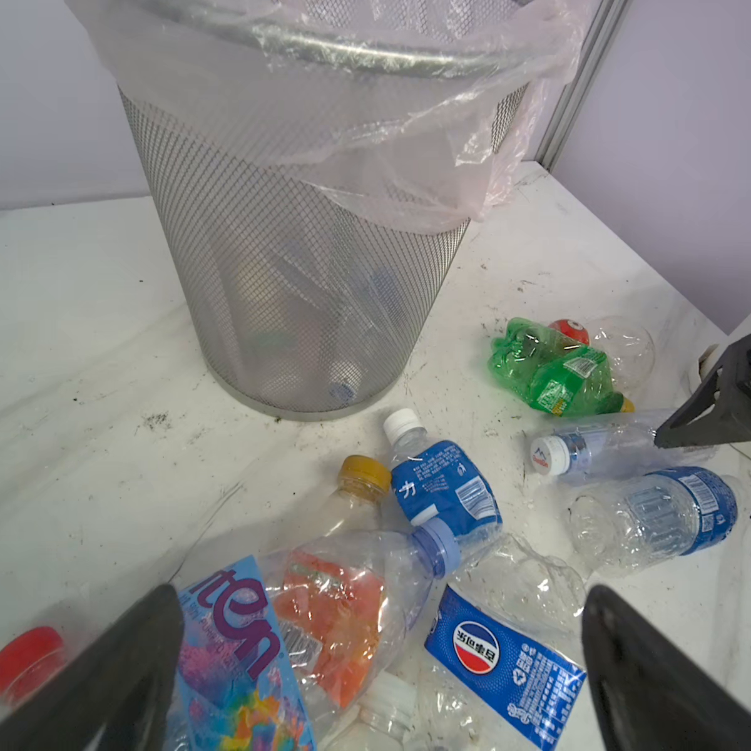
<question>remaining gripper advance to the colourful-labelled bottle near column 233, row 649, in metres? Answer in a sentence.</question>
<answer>The forward offset of the colourful-labelled bottle near column 233, row 649 from the gripper's fingertips along the gripper's axis is 0.063 metres.</answer>
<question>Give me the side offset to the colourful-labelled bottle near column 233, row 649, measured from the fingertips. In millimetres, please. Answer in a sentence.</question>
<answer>Measured left/right from the fingertips, the colourful-labelled bottle near column 233, row 649 sits 71 millimetres left.</answer>
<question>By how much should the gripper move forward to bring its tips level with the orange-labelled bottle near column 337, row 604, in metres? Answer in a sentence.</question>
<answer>The forward offset of the orange-labelled bottle near column 337, row 604 from the gripper's fingertips along the gripper's axis is 0.104 metres.</answer>
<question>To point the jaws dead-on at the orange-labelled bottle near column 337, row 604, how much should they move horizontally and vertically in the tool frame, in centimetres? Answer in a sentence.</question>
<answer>In the tool frame, pointing the fingers straight at the orange-labelled bottle near column 337, row 604 calls for a shift of 2.7 centimetres left and 14.1 centimetres down.</answer>
